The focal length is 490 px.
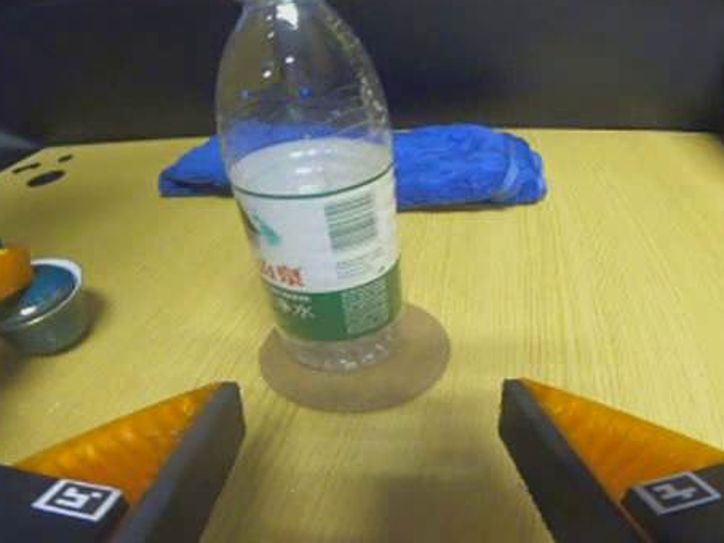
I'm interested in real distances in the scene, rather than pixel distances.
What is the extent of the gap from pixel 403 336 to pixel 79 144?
25.17 inches

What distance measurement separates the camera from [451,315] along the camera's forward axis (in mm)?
272

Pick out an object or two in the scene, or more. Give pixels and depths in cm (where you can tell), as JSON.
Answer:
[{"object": "teacup", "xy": [47, 323], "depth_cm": 23.3}, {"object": "wooden table", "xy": [713, 326], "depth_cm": 22.9}, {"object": "clear water bottle", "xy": [306, 182]}, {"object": "round coaster", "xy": [362, 390], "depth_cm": 22.6}]

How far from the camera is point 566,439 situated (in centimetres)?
10.7

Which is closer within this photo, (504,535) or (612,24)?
(504,535)

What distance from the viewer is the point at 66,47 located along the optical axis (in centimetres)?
46.7

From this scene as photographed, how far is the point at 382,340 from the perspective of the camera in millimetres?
229

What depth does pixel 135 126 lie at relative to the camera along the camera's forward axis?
58.5 centimetres

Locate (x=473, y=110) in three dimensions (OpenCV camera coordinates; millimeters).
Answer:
(129, -207, 518)

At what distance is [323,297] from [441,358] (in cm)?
8.0

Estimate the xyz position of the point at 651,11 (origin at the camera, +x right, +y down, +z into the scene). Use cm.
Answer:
(30.9, -30.3, 36.2)

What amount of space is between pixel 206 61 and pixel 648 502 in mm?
599

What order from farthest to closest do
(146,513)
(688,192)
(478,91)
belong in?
(478,91)
(688,192)
(146,513)

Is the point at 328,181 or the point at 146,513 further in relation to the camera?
the point at 328,181

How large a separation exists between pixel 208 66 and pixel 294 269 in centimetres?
45.1

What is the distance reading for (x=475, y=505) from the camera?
0.543 ft

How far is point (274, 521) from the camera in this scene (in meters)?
0.168

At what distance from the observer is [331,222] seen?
6.95 inches
